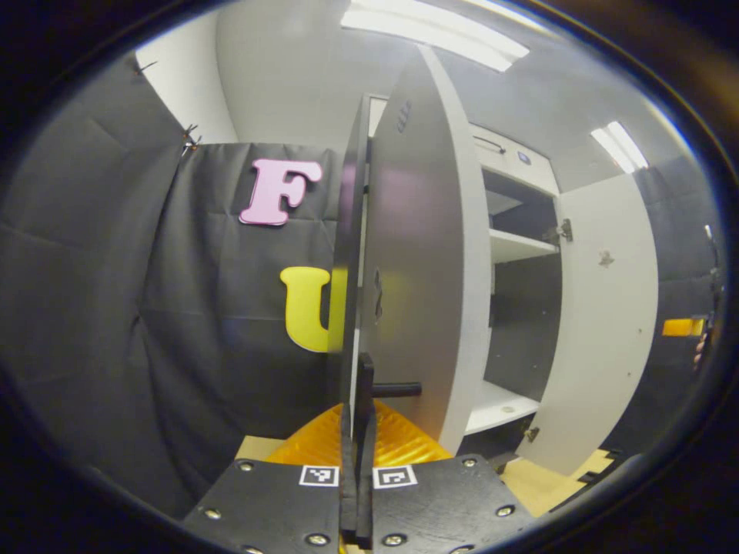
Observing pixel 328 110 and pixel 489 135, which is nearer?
pixel 489 135

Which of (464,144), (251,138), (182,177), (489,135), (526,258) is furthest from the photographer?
(251,138)

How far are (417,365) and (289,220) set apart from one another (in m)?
0.816

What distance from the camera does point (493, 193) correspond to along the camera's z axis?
1.811 feet

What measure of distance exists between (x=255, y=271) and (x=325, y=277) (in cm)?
24.8

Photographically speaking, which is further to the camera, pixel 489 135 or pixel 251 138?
pixel 251 138

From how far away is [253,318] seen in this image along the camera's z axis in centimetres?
76.8

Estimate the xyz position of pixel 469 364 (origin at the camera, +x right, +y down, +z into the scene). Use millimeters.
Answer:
(52, 51, 112)

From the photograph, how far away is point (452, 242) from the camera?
0.126m

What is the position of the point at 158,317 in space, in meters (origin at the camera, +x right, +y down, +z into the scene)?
(-0.762, 0.166, 0.637)

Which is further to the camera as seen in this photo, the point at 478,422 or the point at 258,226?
the point at 258,226

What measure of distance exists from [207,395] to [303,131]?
8.415 feet

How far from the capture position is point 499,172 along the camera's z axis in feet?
1.339

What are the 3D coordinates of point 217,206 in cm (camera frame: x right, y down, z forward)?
(-56.5, -30.4, 76.1)

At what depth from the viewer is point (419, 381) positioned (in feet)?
0.468

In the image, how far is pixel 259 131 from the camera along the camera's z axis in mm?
1973

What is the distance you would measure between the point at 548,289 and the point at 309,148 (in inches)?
41.49

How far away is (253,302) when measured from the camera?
77.4 centimetres

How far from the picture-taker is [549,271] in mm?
510

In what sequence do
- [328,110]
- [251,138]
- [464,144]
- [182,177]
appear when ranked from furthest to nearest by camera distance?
[251,138], [328,110], [182,177], [464,144]

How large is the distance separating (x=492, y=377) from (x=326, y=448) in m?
0.786

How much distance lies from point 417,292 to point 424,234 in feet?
0.146

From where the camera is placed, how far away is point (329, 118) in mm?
1826
